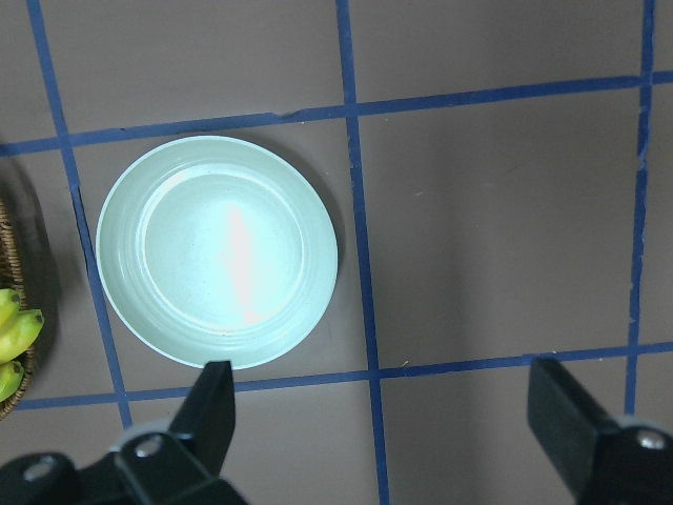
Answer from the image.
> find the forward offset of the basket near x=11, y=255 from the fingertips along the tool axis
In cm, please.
23.0 cm
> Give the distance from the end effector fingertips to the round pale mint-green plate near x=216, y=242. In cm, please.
29.1 cm
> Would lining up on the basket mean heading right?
no
